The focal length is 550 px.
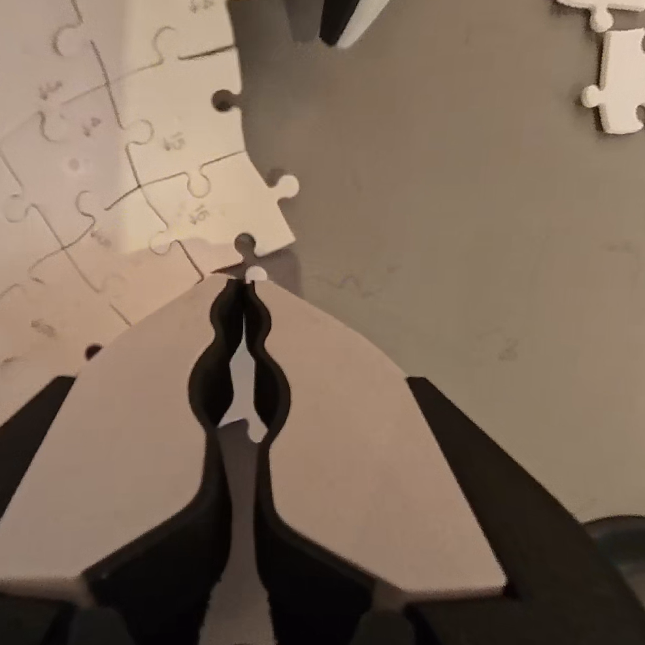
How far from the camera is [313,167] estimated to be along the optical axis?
149mm

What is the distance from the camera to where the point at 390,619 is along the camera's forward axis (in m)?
0.060

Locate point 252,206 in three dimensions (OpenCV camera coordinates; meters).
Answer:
(-0.020, -0.030, 0.141)

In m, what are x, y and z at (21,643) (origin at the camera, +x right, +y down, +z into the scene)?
(-0.032, 0.034, 0.053)

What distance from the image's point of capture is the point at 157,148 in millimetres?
125

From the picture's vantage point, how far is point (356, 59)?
14.9 centimetres

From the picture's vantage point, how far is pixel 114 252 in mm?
128

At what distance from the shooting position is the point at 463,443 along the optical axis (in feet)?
0.282

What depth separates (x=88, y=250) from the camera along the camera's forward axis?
0.404ft

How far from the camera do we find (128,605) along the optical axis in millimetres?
63

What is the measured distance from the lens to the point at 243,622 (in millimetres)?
158

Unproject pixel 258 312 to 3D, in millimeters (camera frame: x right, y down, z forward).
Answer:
(-14, -2, 112)
